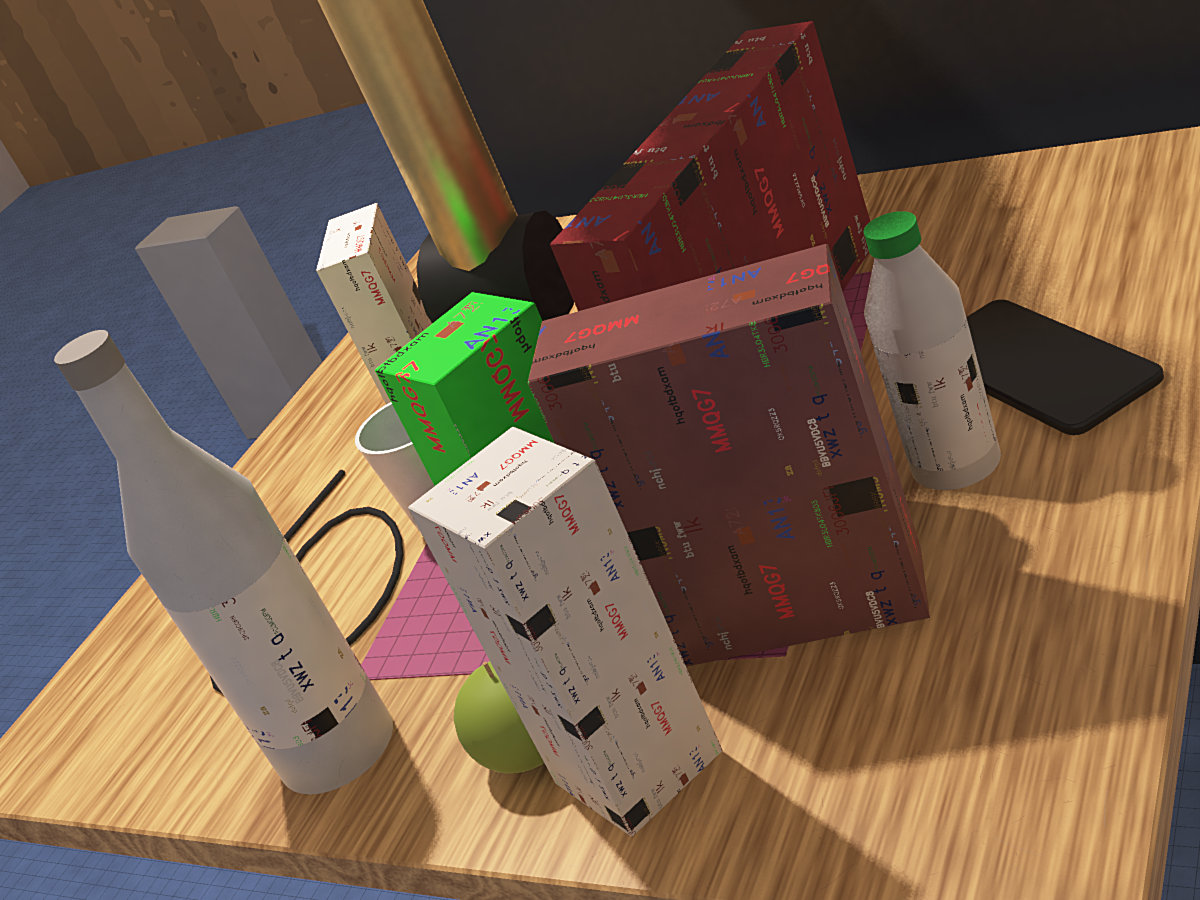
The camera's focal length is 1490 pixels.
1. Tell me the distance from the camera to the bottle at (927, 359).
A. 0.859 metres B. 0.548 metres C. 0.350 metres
A. 0.859 metres
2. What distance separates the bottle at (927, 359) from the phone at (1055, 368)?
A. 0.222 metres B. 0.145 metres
B. 0.145 metres
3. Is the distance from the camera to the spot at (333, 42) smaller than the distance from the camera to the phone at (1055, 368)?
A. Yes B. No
B. No
